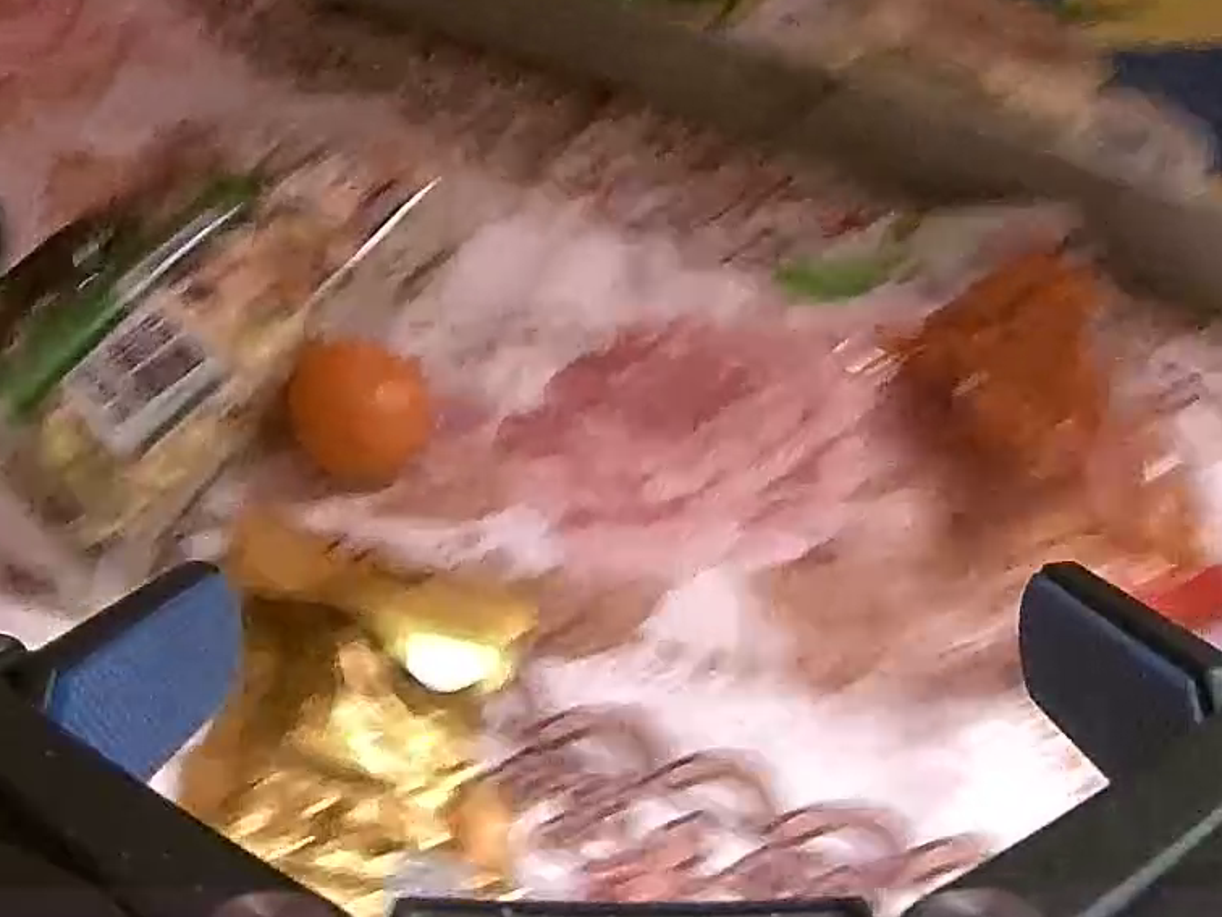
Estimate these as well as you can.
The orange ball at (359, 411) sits 26.2 cm from the camera.
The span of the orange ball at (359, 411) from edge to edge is 3.3 cm.
